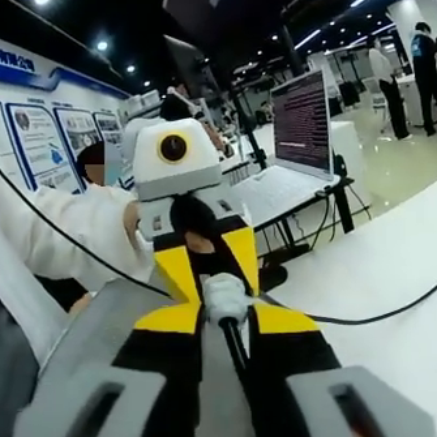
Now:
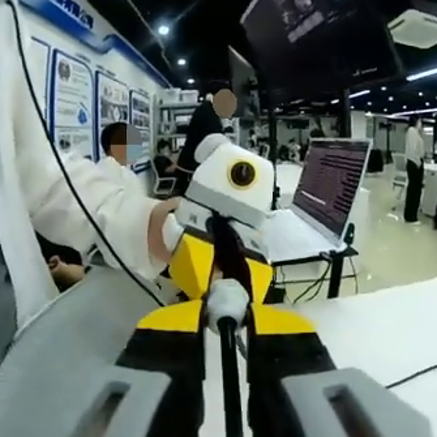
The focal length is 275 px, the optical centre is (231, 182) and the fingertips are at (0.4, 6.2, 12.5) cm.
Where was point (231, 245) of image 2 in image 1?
[204, 226]
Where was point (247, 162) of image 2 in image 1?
[173, 134]
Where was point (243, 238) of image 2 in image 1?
[212, 206]
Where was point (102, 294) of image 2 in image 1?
[114, 306]
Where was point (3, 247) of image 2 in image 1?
out of view
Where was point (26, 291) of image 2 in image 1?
[37, 327]
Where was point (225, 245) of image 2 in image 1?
[198, 229]
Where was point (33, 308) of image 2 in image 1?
[49, 340]
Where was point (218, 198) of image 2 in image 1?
[166, 183]
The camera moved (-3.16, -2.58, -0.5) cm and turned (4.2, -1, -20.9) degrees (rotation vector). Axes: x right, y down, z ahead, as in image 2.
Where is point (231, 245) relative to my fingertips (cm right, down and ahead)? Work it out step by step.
In image 1: (204, 226)
Lens distortion: small
Without the rotation = (204, 226) rotated by (-4.2, 1, 20.9) degrees = (191, 235)
Shift in x = 191 − 231 = -40 px
Pixels from centre = 191 − 231 = -40 px
Depth = (focal length × move right − pixels from centre × move ahead) ÷ shift = (275 × (-3.16) − (-40) × (-0.5)) ÷ (-40) = (-869 − 20) ÷ (-40) = -889 ÷ (-40) = 22.2 cm
Right of the camera = (x − centre x) × depth ÷ focal length = (231 − 231) × 22.2 ÷ 275 = 0.0 cm
Down from the camera = (y − centre y) × depth ÷ focal length = (245 − 182) × 22.2 ÷ 275 = 5.1 cm
Offset = (right, down, depth) − fingertips = (0.0, 5.1, 22.2) − (0.4, 6.2, 12.5) = (-0.4, -1.1, 9.7) cm
Between the fingers? no
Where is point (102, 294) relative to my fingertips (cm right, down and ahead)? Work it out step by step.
In image 1: (114, 306)
Lens distortion: too large to triangulate
Depth by eye ≈ 29.7 cm
Right of the camera ≈ -16.1 cm
Down from the camera ≈ 14.0 cm
Offset = (right, down, depth) − fingertips = (-16.1, 14.0, 29.7) − (0.4, 6.2, 12.5) = (-16.5, 7.8, 17.2) cm
Between the fingers? no
